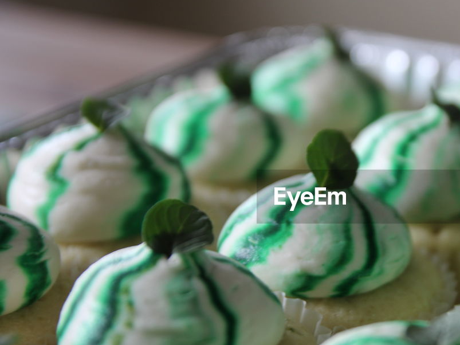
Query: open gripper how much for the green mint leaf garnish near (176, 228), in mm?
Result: 18 millimetres
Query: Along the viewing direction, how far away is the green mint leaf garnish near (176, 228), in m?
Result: 0.324 metres
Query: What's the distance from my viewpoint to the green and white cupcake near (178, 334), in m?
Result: 0.314 metres
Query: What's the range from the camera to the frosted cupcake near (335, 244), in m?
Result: 0.362 metres
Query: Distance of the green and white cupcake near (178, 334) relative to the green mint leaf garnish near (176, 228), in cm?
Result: 2.8 centimetres
